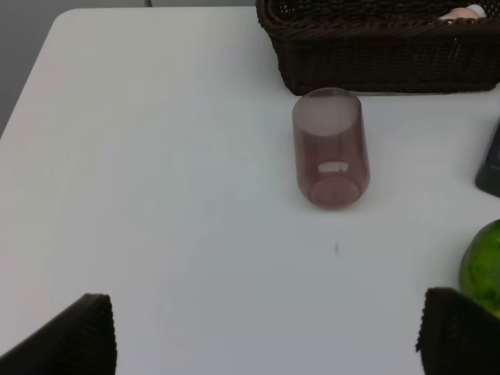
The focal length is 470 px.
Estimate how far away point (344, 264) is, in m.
0.390
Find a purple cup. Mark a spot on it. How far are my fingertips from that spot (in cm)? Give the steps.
Where the fingertips would meet: pixel (267, 306), depth ≈ 12.4 cm
Purple cup: pixel (329, 148), depth ≈ 39.7 cm
Ahead = object depth − fingertip depth = 39.7 − 12.4 = 27.3 cm
Right of the fingertips ≈ 6.0 cm
Down from the fingertips ≈ -6.6 cm
Straight-line distance = √(ahead² + right² + down²) = √(27.3² + 6.0² + (-6.6)²) = 28.7 cm
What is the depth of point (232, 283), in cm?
38.1
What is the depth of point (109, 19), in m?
0.616
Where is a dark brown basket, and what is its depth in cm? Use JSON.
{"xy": [376, 58], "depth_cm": 45.7}
